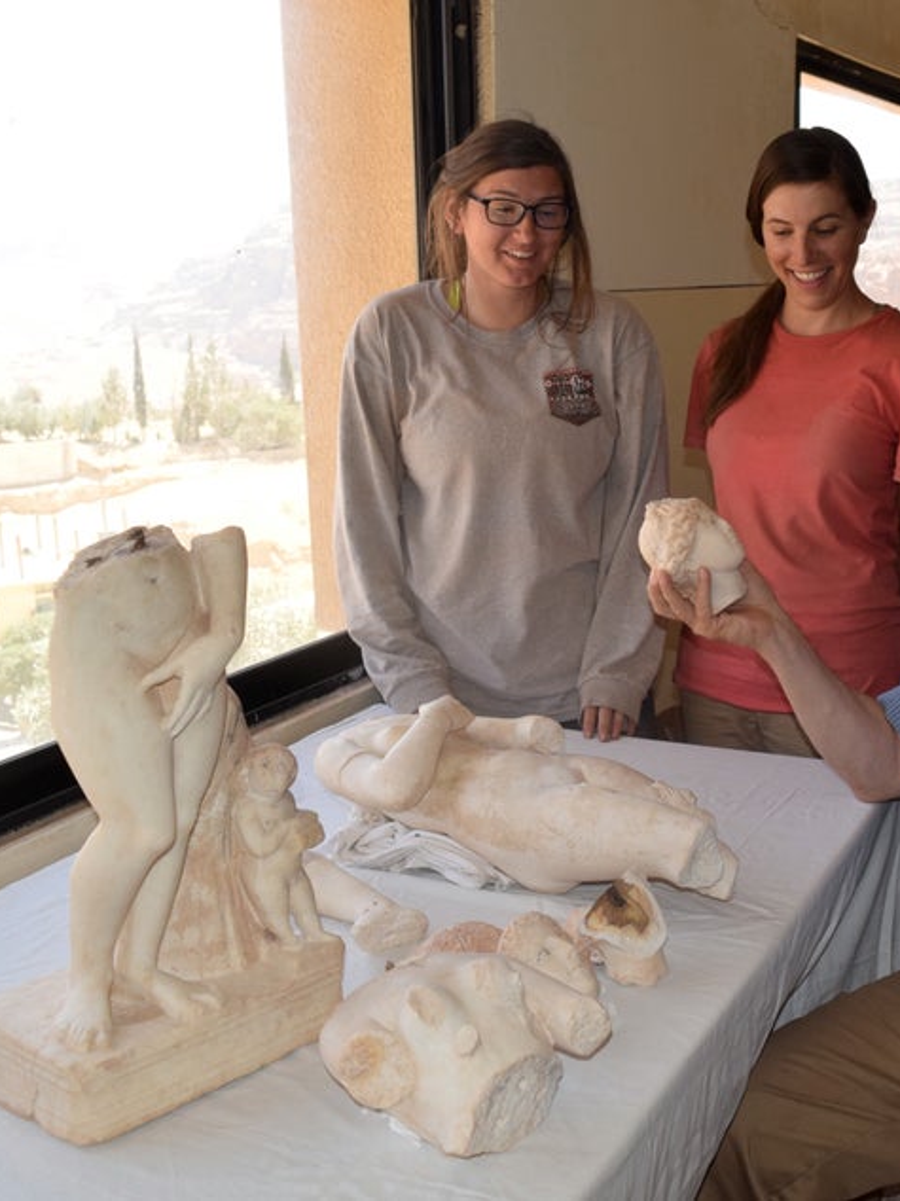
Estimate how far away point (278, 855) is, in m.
1.342
